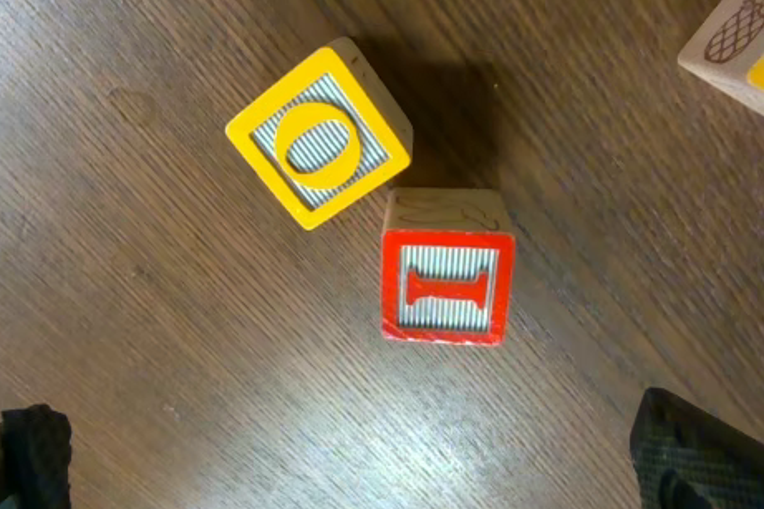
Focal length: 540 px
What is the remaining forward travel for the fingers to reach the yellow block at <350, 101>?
That'd be 4.3 cm.
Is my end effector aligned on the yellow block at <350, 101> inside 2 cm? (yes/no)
no
